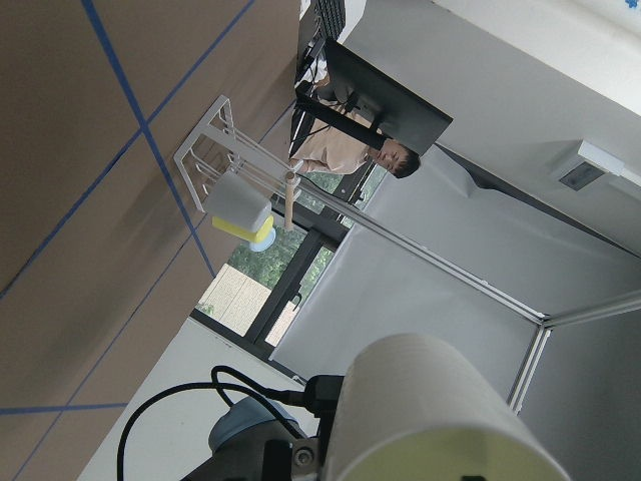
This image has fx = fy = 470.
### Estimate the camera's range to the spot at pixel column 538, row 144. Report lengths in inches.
102.2 inches

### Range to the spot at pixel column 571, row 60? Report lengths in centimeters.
214.5 centimeters

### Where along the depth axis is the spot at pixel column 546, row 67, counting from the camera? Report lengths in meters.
2.151 meters

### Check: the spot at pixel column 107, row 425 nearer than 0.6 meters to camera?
nope

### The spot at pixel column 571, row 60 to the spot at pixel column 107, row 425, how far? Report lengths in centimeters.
234.3 centimeters

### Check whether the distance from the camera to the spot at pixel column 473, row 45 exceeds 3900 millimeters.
nope

